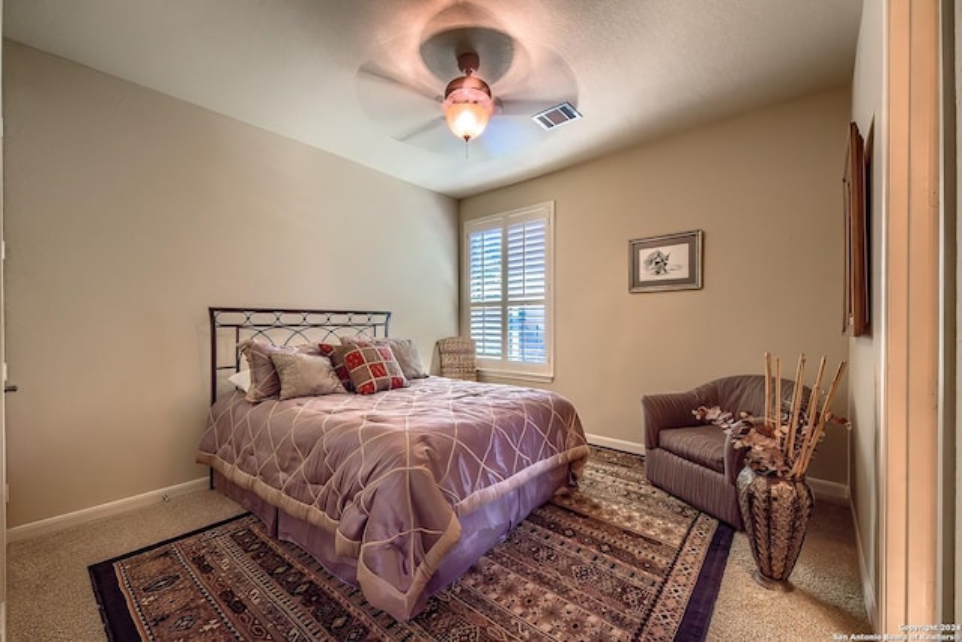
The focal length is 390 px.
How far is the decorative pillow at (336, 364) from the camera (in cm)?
295.9
